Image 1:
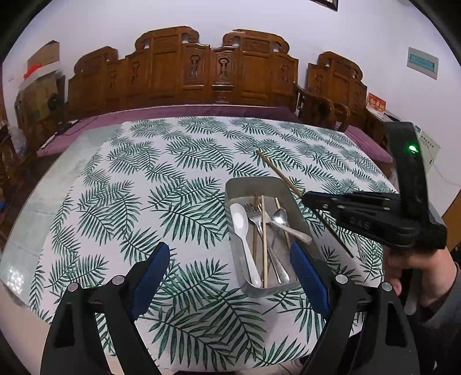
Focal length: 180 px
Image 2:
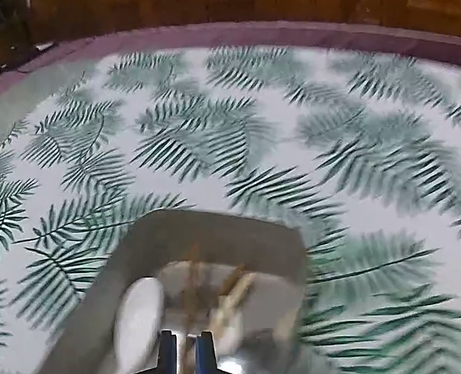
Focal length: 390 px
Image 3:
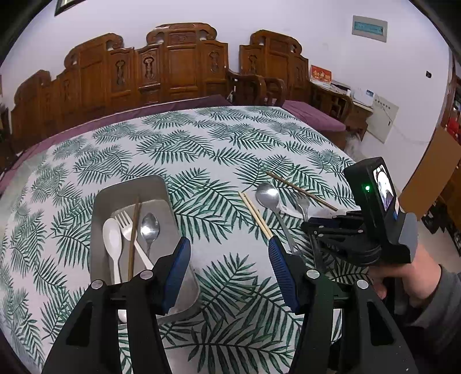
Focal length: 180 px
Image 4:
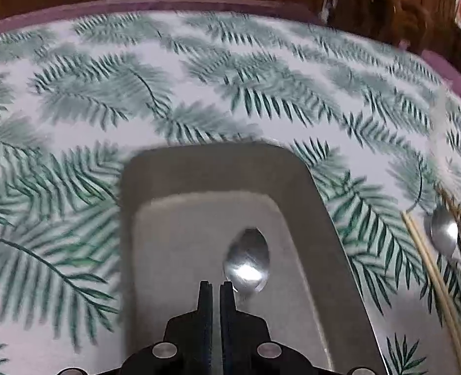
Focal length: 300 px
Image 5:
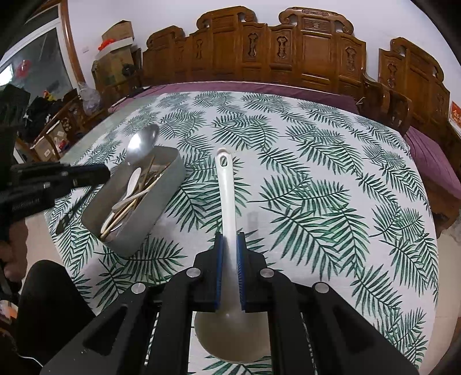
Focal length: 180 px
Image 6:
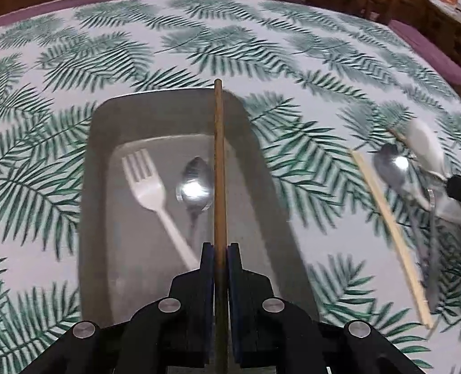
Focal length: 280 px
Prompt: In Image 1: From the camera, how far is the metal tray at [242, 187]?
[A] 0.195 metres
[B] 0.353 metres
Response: B

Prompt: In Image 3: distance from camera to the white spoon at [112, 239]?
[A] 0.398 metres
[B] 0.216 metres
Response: B

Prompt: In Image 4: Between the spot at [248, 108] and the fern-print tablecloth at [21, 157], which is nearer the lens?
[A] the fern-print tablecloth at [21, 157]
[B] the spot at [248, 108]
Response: A

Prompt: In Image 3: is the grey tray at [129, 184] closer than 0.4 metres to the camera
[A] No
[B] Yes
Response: B

